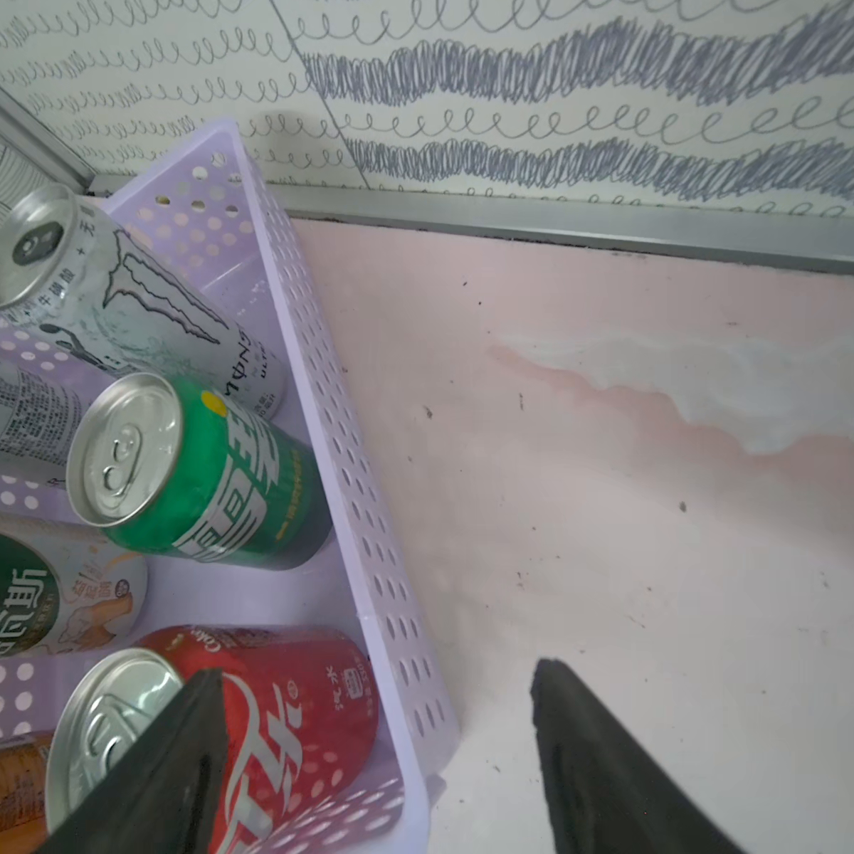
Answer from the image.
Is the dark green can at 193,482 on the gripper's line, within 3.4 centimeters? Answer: no
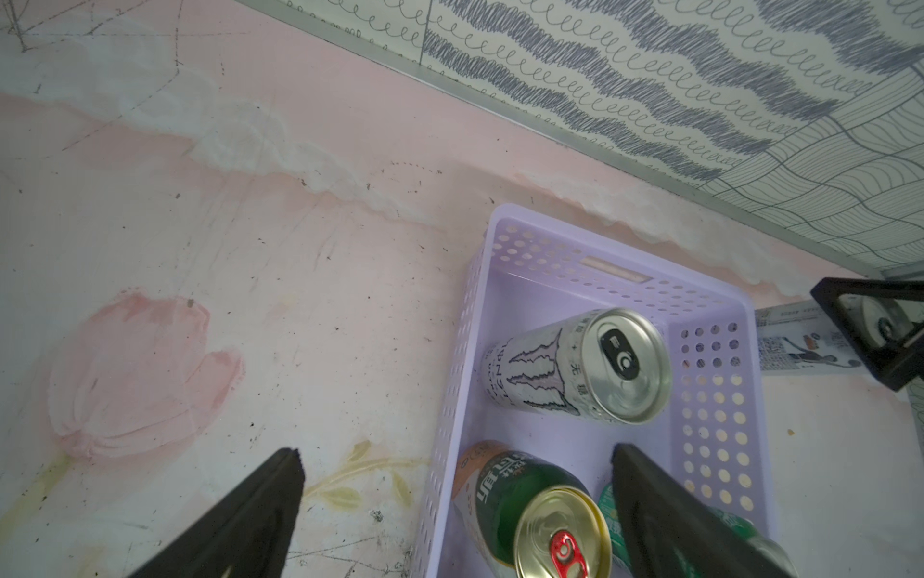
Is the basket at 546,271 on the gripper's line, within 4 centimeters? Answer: no
